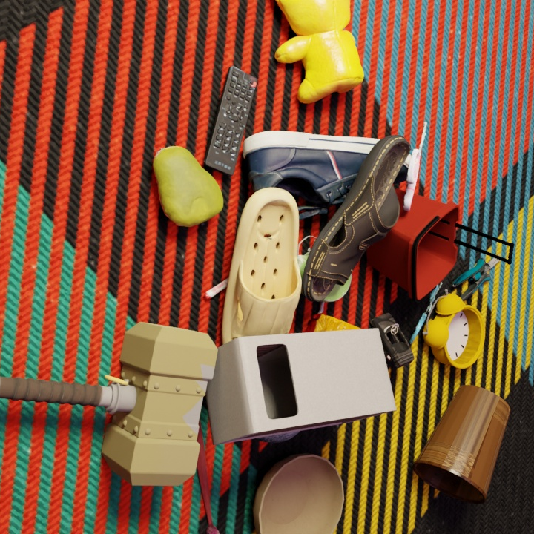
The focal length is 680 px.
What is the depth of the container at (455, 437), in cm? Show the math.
Opposite edges: (482, 387), (446, 494)
Actual size across the line of sight ≈ 19.7 cm
Apparent size = √((482 - 446)² + (494 - 387)²) = 113 px
Depth = focal length × actual size / apparent size = 680 × 19.7 / 113 = 118.5 cm
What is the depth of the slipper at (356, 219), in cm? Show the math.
Opposite edges: (407, 141), (311, 300)
Actual size across the line of sight ≈ 26.5 cm
Apparent size = √((407 - 311)² + (300 - 141)²) = 186 px
Depth = focal length × actual size / apparent size = 680 × 26.5 / 186 = 96.9 cm
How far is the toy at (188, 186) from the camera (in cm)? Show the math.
Opposite edges: (172, 146), (198, 224)
Actual size across the line of sight ≈ 11.0 cm
Apparent size = √((198 - 172)² + (224 - 146)²) = 82 px
Depth = focal length × actual size / apparent size = 680 × 11.0 / 82 = 91.2 cm
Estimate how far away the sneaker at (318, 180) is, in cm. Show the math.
Opposite edges: (243, 143), (369, 153)
Actual size across the line of sight ≈ 19.0 cm
Apparent size = √((369 - 243)² + (153 - 143)²) = 126 px
Depth = focal length × actual size / apparent size = 680 × 19.0 / 126 = 102.5 cm
